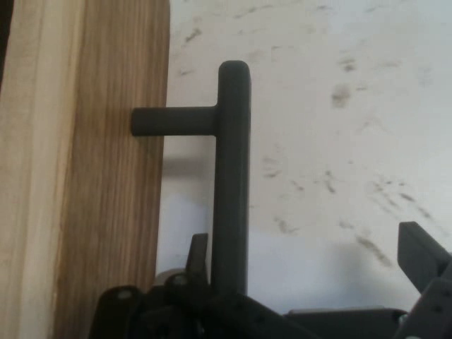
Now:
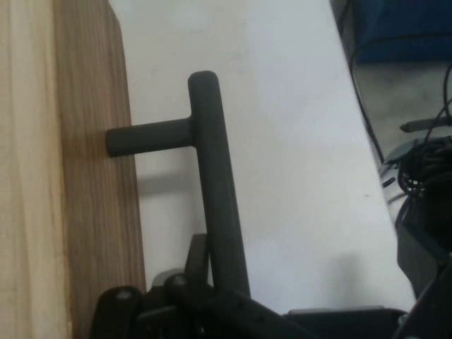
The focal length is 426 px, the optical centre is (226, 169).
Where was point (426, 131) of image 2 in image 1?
out of view
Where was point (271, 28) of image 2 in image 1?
out of view
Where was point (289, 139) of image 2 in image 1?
out of view
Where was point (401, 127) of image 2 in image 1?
out of view
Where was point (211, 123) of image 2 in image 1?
moved
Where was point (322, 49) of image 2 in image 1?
out of view
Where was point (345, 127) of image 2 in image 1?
out of view
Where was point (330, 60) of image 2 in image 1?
out of view
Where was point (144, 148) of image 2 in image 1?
moved
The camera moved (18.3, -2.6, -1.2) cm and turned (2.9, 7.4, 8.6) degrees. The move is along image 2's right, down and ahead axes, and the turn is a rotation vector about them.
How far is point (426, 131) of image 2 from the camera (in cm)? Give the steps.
Match in image 1: out of view, so can't triangulate
Depth by eye ~ 82.3 cm
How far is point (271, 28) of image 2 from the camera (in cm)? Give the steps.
Match in image 1: out of view, so can't triangulate
Depth by eye ~ 28.5 cm
